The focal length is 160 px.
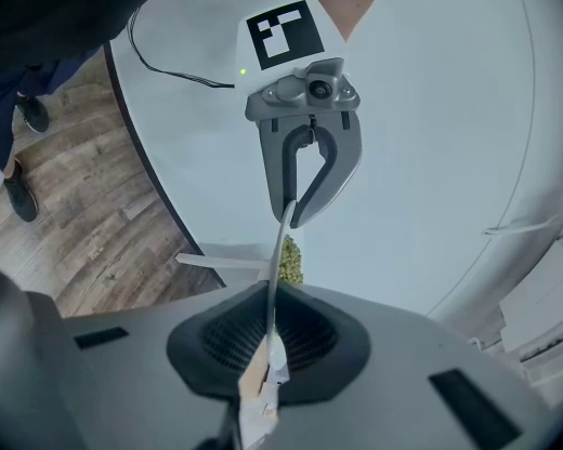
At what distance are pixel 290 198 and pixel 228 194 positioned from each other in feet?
2.380

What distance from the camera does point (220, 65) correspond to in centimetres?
41.8

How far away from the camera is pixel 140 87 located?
0.482m

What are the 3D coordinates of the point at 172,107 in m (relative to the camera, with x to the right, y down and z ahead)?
(-0.504, -0.531, 0.548)

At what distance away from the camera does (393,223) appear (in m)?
0.746

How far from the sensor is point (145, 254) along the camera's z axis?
82.8 cm

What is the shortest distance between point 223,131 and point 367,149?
1.954 ft

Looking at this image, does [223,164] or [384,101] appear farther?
[223,164]

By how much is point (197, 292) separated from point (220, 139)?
1.238 metres

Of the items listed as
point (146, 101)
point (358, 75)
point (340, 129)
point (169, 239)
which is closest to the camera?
point (340, 129)

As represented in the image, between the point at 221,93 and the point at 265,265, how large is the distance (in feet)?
2.715

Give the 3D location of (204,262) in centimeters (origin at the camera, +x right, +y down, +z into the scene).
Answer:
(-49.1, 24.8, 98.6)

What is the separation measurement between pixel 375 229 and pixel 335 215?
235 millimetres

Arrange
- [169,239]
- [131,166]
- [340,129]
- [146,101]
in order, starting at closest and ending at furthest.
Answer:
[340,129]
[146,101]
[131,166]
[169,239]

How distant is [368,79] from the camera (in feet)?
1.299

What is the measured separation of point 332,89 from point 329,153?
5.2 centimetres

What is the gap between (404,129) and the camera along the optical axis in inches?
18.64

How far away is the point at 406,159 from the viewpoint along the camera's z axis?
542 mm

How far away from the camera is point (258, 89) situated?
109 millimetres

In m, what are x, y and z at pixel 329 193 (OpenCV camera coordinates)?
(0.041, -0.027, 0.135)

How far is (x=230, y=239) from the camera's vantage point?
1037 millimetres

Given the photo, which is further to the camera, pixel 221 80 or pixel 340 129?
pixel 221 80

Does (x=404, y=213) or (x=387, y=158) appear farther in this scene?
(x=404, y=213)
